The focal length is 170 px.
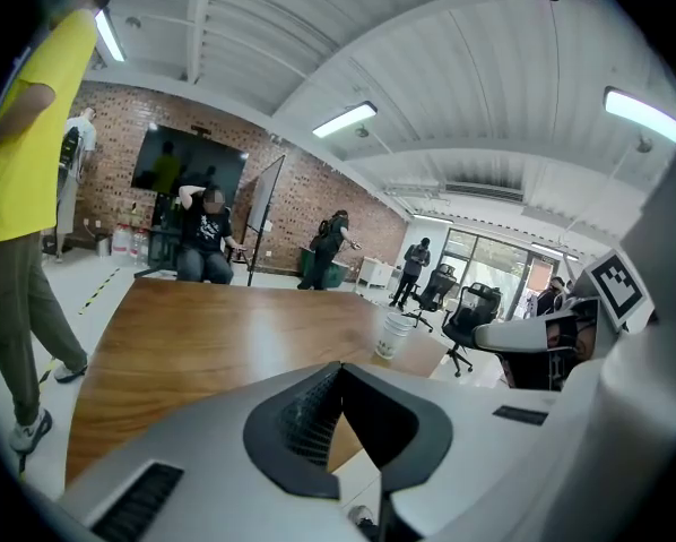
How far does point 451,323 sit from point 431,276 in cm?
93.8

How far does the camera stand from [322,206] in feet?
11.677

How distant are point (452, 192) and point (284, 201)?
10.547 feet

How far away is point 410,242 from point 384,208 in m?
1.867

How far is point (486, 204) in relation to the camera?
2568mm

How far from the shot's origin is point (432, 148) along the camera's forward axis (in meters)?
2.049

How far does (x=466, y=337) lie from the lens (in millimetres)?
1785

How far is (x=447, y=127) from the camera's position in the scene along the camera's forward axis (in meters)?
1.685

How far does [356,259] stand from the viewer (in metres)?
4.782

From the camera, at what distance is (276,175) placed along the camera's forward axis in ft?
5.468

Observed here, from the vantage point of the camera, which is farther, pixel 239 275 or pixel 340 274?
pixel 340 274

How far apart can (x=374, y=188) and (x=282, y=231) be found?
2836 mm

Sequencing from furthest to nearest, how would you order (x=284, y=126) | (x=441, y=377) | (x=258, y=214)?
(x=284, y=126), (x=258, y=214), (x=441, y=377)

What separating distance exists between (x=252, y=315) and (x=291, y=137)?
3435mm

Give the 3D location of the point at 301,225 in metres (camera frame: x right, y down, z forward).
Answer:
(-0.746, -0.918, 3.383)

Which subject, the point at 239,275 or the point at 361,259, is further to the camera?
the point at 361,259

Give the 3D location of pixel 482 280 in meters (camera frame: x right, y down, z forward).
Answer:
(4.493, 0.272, 4.385)

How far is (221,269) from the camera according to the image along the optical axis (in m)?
1.310

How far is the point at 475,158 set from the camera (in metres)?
1.997

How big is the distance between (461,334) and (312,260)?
9.470 feet

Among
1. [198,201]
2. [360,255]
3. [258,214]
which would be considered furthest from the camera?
[360,255]

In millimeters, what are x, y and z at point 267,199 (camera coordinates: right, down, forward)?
(-784, -790, 1757)

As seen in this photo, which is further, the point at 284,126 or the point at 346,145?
the point at 346,145
